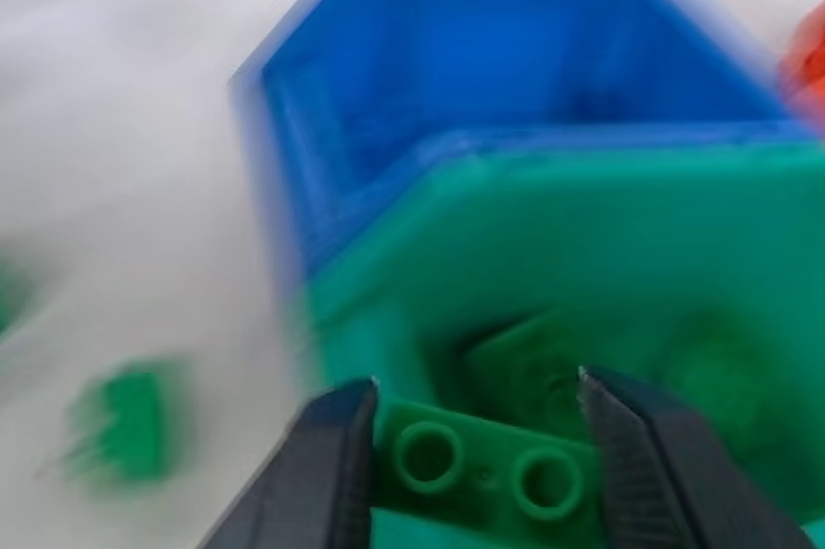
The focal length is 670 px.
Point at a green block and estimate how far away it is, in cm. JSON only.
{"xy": [520, 487], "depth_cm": 8.7}
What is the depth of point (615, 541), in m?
0.082
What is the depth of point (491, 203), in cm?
15.7
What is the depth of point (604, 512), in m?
0.086
